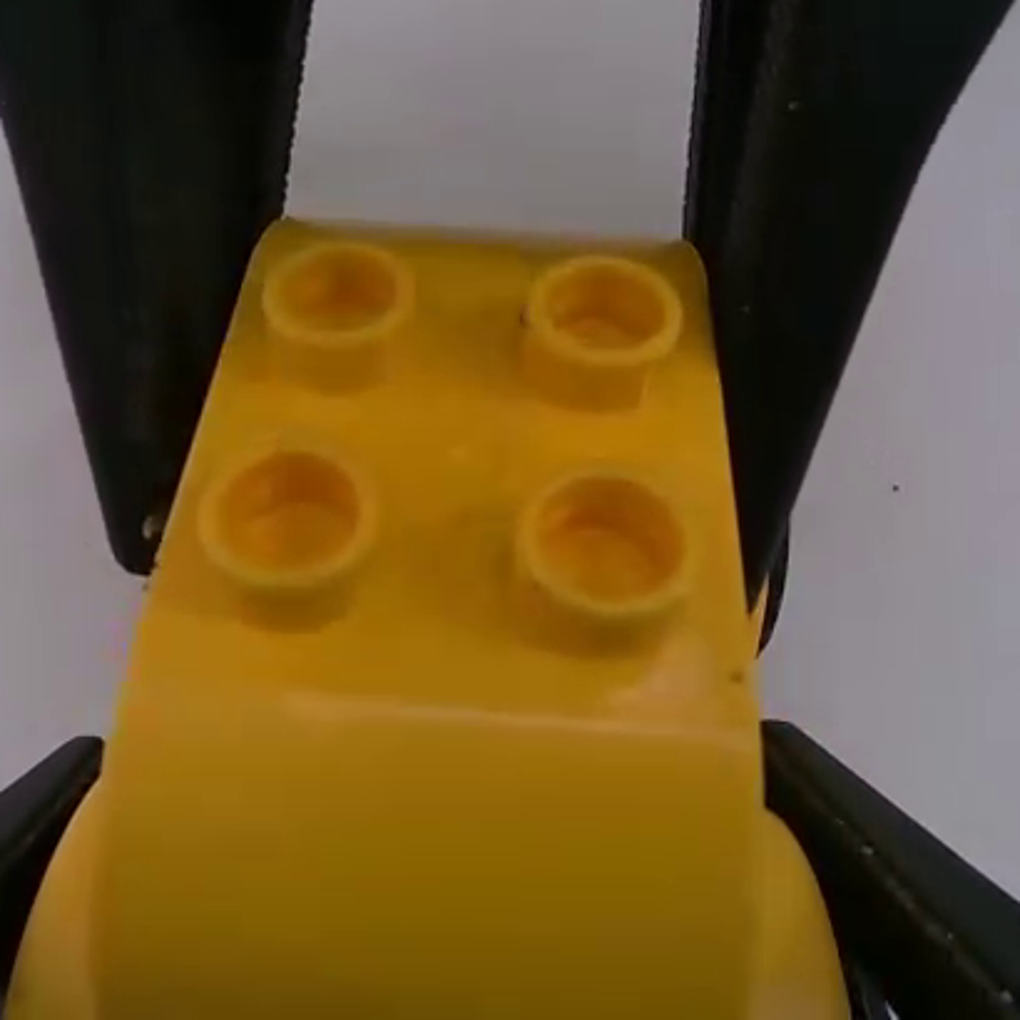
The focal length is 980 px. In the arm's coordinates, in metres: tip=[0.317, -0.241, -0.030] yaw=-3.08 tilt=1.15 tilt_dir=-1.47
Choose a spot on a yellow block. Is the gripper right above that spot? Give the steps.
Yellow block: at (431, 772)
Going straight down, the gripper lands at: (427, 784)
Error right in the image ≈ 0.003 m
Error up in the image ≈ -0.013 m
Image right, in the arm's axes = (cos(yaw), sin(yaw)) = (cos(-3.08), sin(-3.08)) = (-0.998, -0.062)
Image up, in the arm's axes = (-sin(yaw), cos(yaw)) = (0.062, -0.998)
Move = error right × image right + error up × image up = 0.003 × (-0.998, -0.062) + (-0.013) × (0.062, -0.998) = (-0.004, 0.013) m
Target = tip + move = (0.317, -0.241) + (-0.004, 0.013) = (0.313, -0.228) m
Length of the move = √((-0.004)² + 0.013²) = 0.014 m
Lined up (within 0.02 m)? 0.014 < 0.02, so yes
